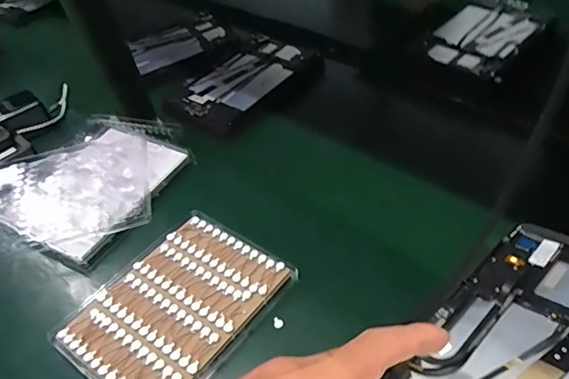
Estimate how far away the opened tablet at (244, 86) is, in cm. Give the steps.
Edge pixels: (166, 105), (323, 60)
True span ≈ 27.1 cm
Apparent span = sqrt((323 - 166)^2 + (105 - 60)^2) = 163 px
Focal length ≈ 470 px
Depth = focal length * true span / apparent span = 470 * 27.1 / 163 = 78.1 cm
